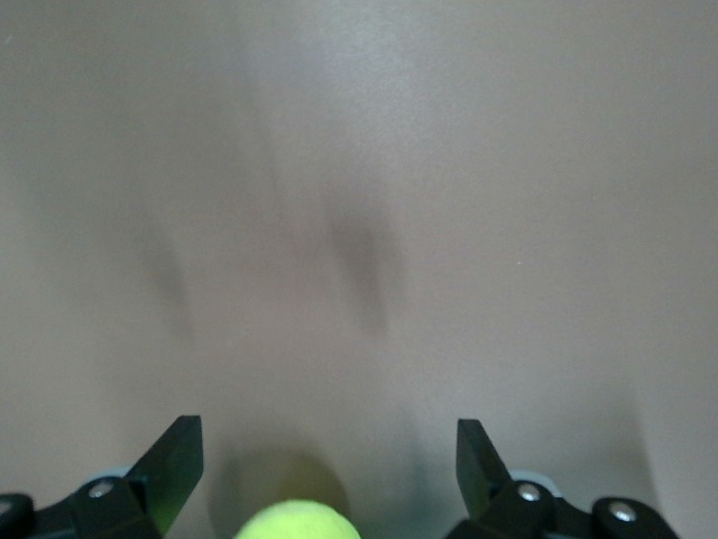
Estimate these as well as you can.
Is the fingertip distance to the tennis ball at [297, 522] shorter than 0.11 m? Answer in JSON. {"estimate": true}
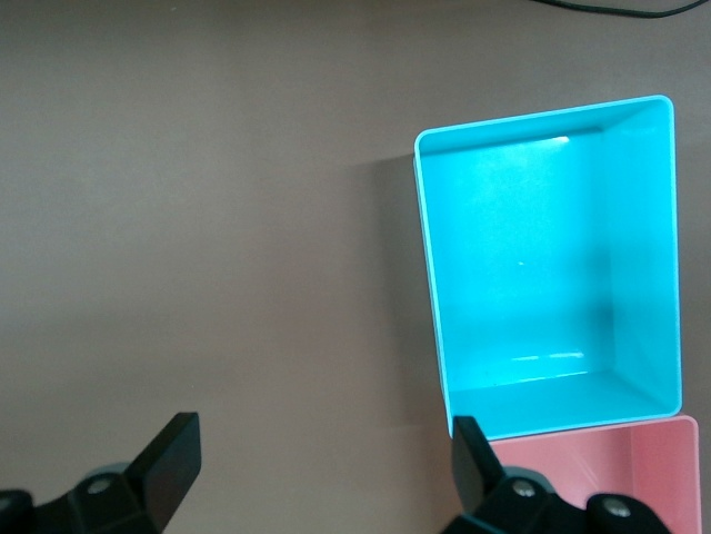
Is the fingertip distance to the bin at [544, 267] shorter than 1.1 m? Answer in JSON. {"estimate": true}
